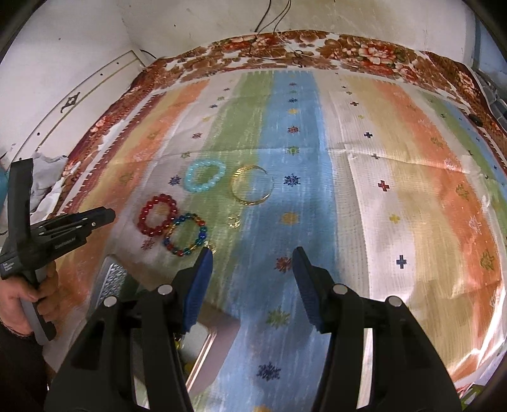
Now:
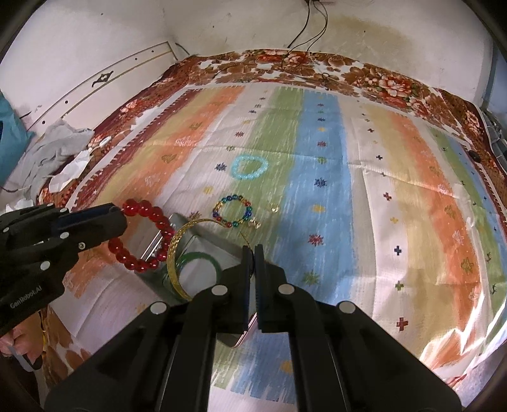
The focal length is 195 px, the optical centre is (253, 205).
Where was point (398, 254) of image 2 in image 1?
[402, 266]
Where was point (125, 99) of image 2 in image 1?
[95, 118]
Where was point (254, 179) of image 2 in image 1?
[211, 189]
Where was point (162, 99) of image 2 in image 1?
[128, 111]
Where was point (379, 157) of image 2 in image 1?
[368, 134]
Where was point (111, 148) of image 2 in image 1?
[80, 174]
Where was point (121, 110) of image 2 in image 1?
[91, 130]
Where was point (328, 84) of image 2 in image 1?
[302, 61]
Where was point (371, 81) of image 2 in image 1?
[349, 51]
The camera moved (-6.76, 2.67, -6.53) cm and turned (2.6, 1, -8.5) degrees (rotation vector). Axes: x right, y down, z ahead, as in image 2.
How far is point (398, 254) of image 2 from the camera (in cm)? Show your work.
In image 1: (402, 266)
Lens distortion: too large to triangulate
Estimated depth ≈ 23.1 cm
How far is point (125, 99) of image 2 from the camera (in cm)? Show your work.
In image 1: (95, 118)
Lens distortion: too large to triangulate
Estimated depth ≈ 74.6 cm
